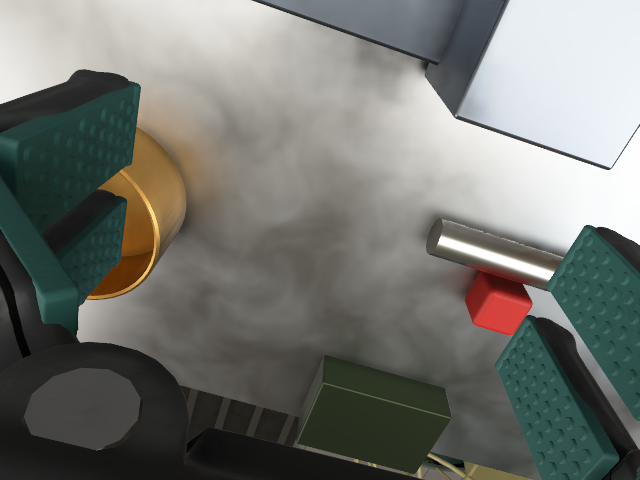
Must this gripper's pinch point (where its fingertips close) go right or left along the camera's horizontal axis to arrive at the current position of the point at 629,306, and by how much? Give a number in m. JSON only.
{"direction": "right", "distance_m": 0.059}

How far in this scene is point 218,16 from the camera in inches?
10.28

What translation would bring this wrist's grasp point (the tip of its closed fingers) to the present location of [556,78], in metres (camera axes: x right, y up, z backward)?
(0.083, 0.061, -0.053)

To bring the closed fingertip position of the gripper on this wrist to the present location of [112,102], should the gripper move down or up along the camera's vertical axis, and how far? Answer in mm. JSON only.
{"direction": "up", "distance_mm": 29}

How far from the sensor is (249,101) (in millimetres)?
282

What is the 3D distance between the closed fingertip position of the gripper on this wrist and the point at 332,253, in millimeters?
199

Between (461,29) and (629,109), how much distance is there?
78 millimetres

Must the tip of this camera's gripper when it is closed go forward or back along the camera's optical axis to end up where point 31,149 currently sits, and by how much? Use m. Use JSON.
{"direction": "back", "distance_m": 0.054}

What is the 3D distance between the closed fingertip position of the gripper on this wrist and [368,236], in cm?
19.3

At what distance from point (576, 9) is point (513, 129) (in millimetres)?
45

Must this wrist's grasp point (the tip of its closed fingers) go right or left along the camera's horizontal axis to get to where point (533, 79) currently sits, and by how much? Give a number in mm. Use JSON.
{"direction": "right", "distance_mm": 74}

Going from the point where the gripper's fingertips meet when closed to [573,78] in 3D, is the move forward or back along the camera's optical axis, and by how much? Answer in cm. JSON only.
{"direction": "forward", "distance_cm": 5.2}

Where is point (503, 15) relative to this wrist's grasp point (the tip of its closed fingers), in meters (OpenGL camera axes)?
(0.060, 0.080, -0.044)

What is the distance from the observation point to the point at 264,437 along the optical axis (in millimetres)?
1682

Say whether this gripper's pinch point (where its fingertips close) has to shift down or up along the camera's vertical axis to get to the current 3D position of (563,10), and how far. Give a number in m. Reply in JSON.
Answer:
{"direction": "up", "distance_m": 0.081}

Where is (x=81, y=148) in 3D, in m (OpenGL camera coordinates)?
(-0.045, 0.017, -0.091)

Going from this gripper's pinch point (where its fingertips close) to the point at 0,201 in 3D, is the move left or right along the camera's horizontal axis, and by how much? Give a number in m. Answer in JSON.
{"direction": "left", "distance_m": 0.044}

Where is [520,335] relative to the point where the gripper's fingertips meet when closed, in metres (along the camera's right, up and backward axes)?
(0.051, -0.026, -0.008)

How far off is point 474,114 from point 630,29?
0.059 m

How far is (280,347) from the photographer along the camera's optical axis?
37.0cm
